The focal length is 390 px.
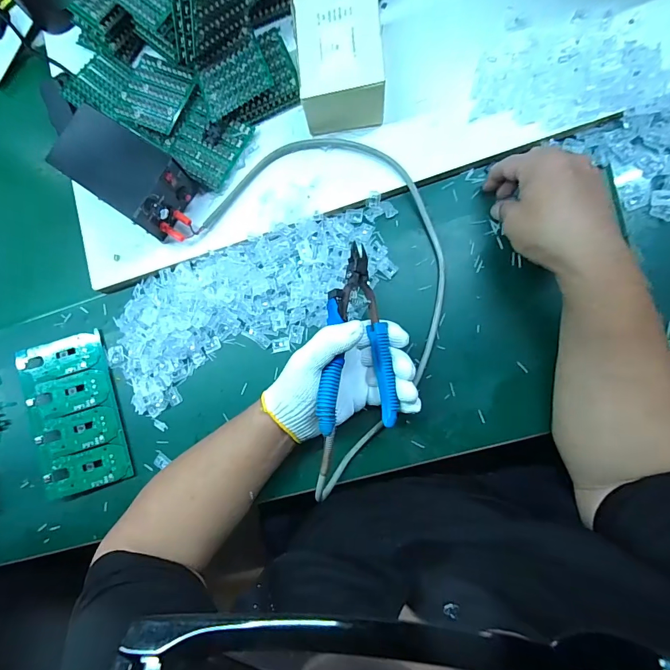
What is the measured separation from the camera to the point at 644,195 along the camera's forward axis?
433 millimetres

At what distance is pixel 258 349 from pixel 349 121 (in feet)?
0.910

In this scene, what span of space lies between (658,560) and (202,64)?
0.638m

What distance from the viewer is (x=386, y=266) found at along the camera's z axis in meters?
0.448

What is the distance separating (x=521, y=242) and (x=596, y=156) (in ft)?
0.514

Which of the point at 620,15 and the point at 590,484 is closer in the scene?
the point at 590,484

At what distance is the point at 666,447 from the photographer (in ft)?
1.152

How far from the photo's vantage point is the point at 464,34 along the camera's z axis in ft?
1.530

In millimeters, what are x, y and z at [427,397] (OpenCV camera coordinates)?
(98, 70, 433)

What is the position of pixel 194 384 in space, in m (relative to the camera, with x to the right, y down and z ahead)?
(-0.171, 0.060, 0.453)

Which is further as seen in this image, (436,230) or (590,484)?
(436,230)

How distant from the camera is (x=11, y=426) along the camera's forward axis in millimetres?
459

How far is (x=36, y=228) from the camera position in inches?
34.69

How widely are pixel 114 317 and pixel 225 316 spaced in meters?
0.148

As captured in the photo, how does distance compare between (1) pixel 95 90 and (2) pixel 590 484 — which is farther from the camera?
(1) pixel 95 90

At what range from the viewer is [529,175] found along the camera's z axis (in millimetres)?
368

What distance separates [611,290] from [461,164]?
0.674 feet

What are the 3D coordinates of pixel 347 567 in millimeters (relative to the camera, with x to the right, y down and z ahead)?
(9, 197, 322)

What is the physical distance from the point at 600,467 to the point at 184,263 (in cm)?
47.7

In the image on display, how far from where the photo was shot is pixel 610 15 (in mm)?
451

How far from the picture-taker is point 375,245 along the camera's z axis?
17.94 inches
